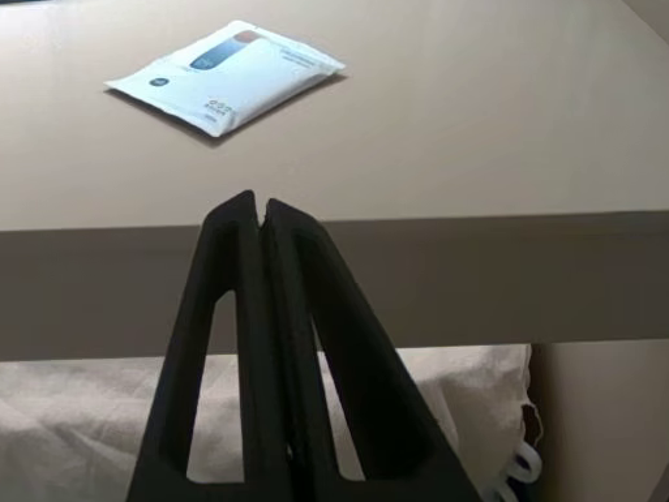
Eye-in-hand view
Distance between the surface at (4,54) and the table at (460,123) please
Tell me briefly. Roughly 30.5 centimetres in a straight line.
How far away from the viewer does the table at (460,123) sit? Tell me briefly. Roughly 52.5 centimetres.
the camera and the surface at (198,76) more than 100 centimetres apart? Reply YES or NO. NO.
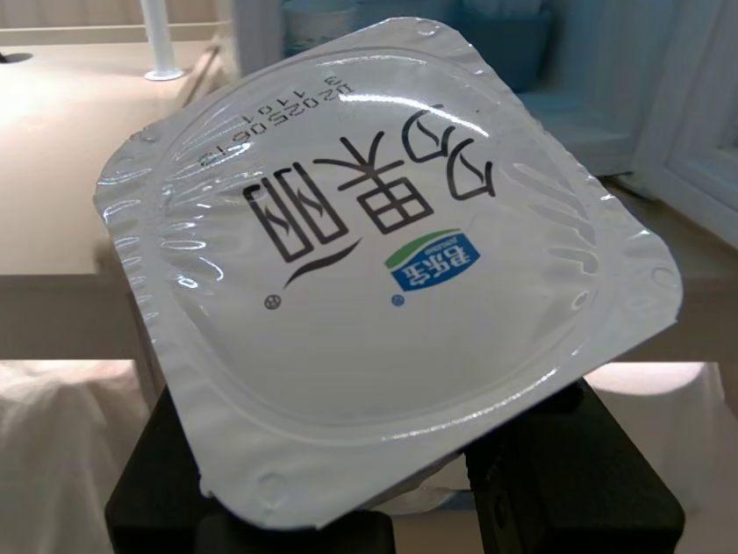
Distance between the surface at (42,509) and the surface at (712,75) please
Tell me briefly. Roughly 86.6 centimetres in a straight line.
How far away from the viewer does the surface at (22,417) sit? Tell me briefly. Roughly 69.7 centimetres.
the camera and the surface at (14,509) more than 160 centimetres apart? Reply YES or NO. NO.
